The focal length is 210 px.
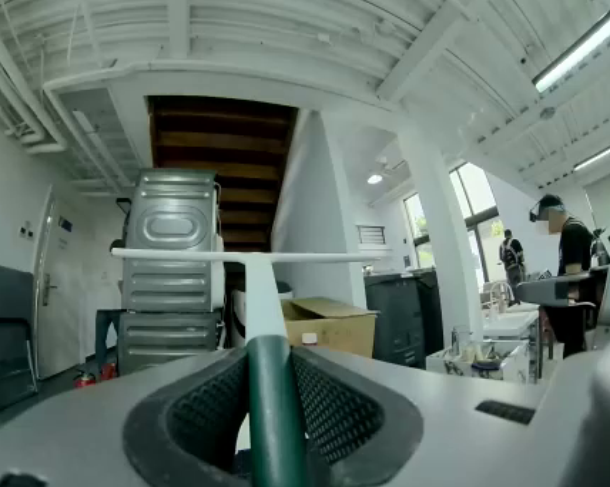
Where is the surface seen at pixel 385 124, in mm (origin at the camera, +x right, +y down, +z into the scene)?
(770, -1085, 1841)

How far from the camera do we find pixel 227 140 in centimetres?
168.3

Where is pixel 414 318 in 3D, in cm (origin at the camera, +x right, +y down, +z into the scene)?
(84.3, 55.9, 155.4)

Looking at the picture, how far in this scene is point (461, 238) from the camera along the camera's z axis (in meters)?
1.511

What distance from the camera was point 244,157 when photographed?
72.87 inches

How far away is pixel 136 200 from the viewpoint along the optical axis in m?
0.930

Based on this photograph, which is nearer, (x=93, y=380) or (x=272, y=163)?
(x=93, y=380)

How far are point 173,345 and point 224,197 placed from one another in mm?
1496

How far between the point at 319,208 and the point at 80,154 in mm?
2226

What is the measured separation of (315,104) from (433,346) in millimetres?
2188

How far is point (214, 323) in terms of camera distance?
97.3cm

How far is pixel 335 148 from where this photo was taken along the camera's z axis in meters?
1.556

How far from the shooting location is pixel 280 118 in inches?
66.63

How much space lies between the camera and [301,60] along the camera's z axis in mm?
1367

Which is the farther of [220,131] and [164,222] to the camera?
[220,131]

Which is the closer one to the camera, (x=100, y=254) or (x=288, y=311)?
(x=288, y=311)

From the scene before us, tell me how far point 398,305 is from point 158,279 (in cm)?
155.5

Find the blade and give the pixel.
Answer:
(254, 257)

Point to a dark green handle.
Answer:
[275,435]
